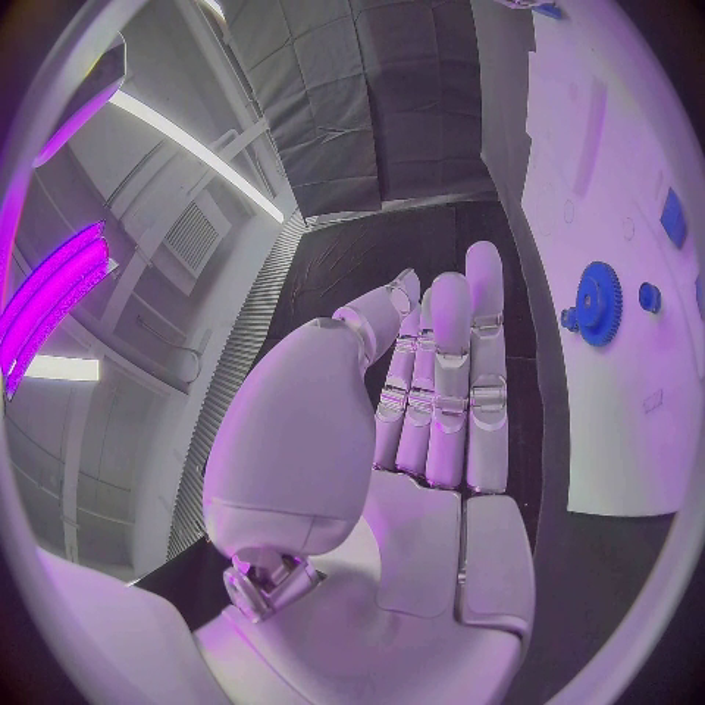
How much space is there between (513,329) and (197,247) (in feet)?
8.409

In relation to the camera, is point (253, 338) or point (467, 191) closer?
point (467, 191)

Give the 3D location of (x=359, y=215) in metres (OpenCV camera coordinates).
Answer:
(0.025, -0.799, 1.318)

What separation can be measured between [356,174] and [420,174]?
0.381 metres

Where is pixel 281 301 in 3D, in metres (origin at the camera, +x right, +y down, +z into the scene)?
(-0.487, -0.272, 1.247)

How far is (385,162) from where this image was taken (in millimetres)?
941

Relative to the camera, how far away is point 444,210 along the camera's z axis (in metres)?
1.058

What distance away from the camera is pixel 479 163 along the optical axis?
2.678 ft

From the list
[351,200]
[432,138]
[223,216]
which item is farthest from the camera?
[223,216]

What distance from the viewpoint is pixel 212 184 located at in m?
1.458

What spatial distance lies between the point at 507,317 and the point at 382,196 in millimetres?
938

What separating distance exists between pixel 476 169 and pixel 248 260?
2073 mm

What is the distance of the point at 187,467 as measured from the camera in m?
1.048

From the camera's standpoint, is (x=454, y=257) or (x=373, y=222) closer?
(x=454, y=257)

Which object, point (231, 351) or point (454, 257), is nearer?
point (454, 257)

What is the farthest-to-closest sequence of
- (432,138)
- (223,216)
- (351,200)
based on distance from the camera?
(223,216) > (351,200) > (432,138)

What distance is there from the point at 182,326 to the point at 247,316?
0.878 m

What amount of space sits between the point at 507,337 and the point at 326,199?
121.3 cm

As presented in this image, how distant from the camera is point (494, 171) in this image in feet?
1.228

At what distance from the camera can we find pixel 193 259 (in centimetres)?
154.6

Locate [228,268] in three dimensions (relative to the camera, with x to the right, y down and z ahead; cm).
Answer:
(-138.0, -74.4, 184.6)

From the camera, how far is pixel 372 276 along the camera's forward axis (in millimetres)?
1052

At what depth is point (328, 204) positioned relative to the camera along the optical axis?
1199 mm
